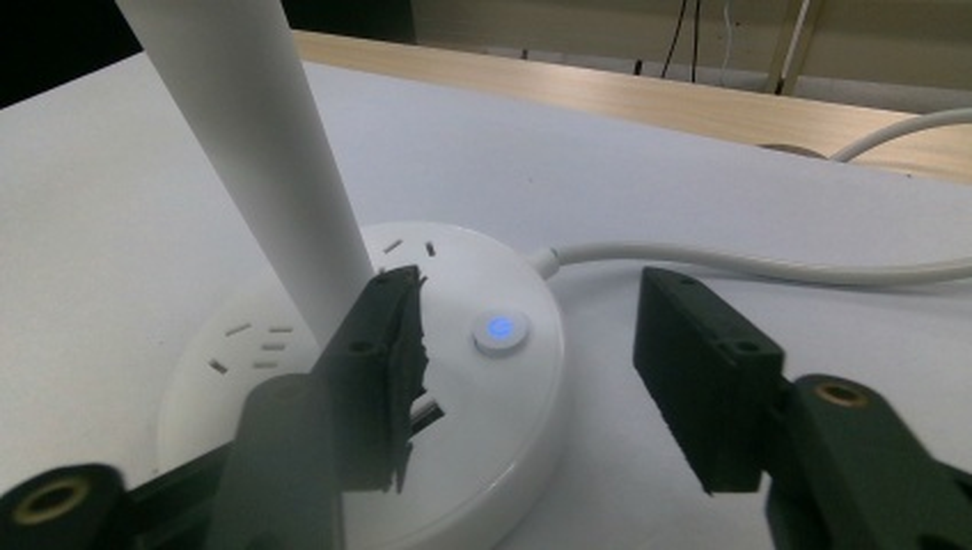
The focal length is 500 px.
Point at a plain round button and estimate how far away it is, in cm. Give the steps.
Location: (500, 326)
Edge pixels: (473, 333), (528, 333)
Size in the image = 528 − 473 = 55 px
Real size ≈ 1.5 cm
Depth = focal length × real size ÷ size in the image = 500 × 1.5 ÷ 55 = 13.6 cm
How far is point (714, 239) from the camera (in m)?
0.20
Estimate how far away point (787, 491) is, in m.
0.07
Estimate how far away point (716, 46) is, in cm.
120.0
